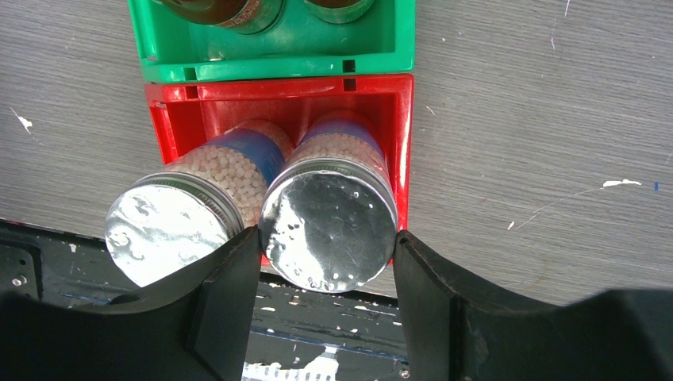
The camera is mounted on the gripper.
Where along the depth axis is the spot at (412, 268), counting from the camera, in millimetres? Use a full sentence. The camera is separated from the spot at (412, 268) by 113 mm.
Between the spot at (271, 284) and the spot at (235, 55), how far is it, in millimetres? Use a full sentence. The Euclidean distance from the spot at (235, 55) to the spot at (271, 284) measures 205 mm.
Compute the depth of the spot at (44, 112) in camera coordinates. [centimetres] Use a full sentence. The distance between the lens and the spot at (44, 112) is 28.4 cm.
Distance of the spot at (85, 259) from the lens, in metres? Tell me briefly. The spot at (85, 259) is at a depth of 0.332 m.
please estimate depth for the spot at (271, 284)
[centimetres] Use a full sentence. From the lens, the spot at (271, 284) is about 33.0 cm away.
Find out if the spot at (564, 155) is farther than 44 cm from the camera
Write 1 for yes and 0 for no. 0
